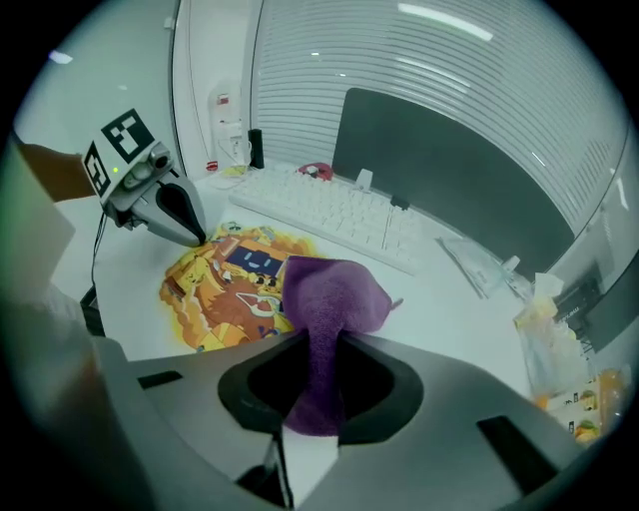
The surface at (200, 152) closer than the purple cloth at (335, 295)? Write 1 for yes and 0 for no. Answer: 0
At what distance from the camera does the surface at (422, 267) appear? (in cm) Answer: around 23.4cm
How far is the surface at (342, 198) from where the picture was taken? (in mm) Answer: around 268mm
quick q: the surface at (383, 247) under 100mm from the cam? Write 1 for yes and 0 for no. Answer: 0
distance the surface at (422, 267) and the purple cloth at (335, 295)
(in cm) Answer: around 20.2cm
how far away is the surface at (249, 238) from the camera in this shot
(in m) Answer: around 0.215m
